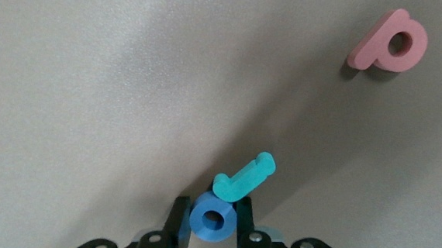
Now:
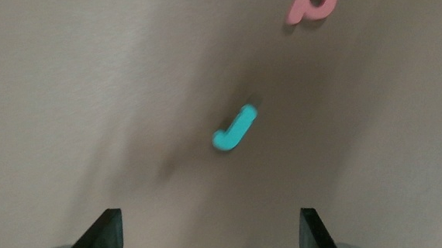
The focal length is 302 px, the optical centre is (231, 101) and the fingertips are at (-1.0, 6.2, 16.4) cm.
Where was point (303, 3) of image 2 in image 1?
[379, 46]
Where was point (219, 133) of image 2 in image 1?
[222, 177]
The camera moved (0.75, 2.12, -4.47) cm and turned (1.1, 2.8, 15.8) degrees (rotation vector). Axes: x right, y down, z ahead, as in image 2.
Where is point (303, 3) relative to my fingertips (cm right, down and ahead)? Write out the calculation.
Same point in image 1: (379, 46)
Lens distortion: small
Without the rotation = (379, 46) rotated by (-1.1, -2.8, -15.8) degrees = (342, 18)
Parallax in x = 342 - 303 = 39 px
Pixels from centre = 342 - 231 = 111 px
Depth = (focal length * move right - pixels from centre * move ahead) / parallax = (302 * 0.75 - 111 * (-4.47)) / 39 = (226.5 - (-496.17)) / 39 = 722.67 / 39 = 18.5 cm
Right of the camera = (x - centre x) * depth / focal length = (303 - 231) * 18.5 / 302 = 4.4 cm
Down from the camera = (y - centre y) * depth / focal length = (3 - 101) * 18.5 / 302 = -6.0 cm
From the fingertips = (right, down, depth) - fingertips = (4.4, -6.0, 18.5) - (-1.0, 6.2, 16.4) = (5.4, -12.2, 2.1) cm
Would closing now pinch that exact spot? no
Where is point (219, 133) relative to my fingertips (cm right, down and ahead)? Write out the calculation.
Same point in image 1: (222, 177)
Lens distortion: small
Without the rotation = (222, 177) rotated by (-1.1, -2.8, -15.8) degrees = (229, 185)
Parallax in y = 185 - 133 = 52 px
Pixels from centre = 185 - 101 = 84 px
Depth = (focal length * move down - pixels from centre * move ahead) / parallax = (302 * 2.12 - 84 * (-4.47)) / 52 = (640.24 - (-375.48)) / 52 = 1015.72 / 52 = 19.5 cm
Right of the camera = (x - centre x) * depth / focal length = (219 - 231) * 19.5 / 302 = -0.8 cm
Down from the camera = (y - centre y) * depth / focal length = (133 - 101) * 19.5 / 302 = 2.1 cm
From the fingertips = (right, down, depth) - fingertips = (-0.8, 2.1, 19.5) - (-1.0, 6.2, 16.4) = (0.2, -4.1, 3.1) cm
Would closing now pinch that exact spot? no
